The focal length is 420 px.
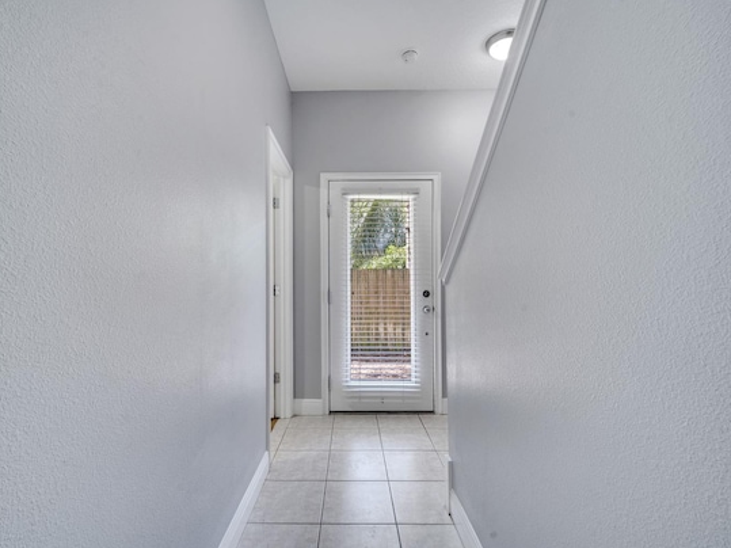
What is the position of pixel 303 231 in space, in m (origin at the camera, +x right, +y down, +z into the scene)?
(-0.51, -0.34, 3.41)

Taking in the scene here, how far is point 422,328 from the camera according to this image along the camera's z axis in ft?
11.2

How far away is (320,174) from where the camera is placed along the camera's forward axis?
11.2 feet

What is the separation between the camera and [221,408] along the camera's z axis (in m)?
1.53

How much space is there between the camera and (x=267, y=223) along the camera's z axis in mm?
2439

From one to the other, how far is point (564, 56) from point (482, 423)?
3.53 ft

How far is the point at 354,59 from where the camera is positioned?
117 inches

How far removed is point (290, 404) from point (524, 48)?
2962 mm

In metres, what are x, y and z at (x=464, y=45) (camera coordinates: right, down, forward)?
(0.65, -1.52, 2.85)

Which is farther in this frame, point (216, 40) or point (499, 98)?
point (216, 40)

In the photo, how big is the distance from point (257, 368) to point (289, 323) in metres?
1.20

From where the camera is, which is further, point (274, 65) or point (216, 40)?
point (274, 65)

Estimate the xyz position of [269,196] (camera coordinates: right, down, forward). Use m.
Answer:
(-0.56, -0.45, 2.44)

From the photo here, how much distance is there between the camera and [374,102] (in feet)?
11.3

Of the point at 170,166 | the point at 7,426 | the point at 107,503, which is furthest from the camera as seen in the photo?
the point at 170,166

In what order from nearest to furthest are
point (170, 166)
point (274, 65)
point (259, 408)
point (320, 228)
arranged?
point (170, 166) → point (259, 408) → point (274, 65) → point (320, 228)

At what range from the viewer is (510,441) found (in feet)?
3.79

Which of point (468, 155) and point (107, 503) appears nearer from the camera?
point (107, 503)

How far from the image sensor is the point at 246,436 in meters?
1.88

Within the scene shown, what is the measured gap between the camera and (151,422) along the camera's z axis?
995 mm

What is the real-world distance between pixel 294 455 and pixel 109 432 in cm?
191

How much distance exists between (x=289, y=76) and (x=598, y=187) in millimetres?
2945

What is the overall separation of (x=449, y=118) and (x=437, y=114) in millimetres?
104
